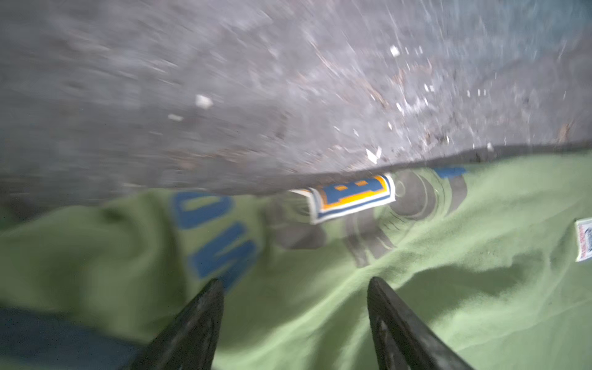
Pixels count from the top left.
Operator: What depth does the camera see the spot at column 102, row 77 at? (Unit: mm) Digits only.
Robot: 99
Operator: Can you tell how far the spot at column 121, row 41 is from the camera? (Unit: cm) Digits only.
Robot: 10.1
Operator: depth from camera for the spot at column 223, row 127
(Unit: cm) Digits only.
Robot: 11.5
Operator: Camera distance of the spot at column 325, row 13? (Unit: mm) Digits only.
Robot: 136
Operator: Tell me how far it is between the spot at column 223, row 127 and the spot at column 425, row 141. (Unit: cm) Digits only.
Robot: 14.7
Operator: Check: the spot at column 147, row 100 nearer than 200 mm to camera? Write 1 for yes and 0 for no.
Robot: 1
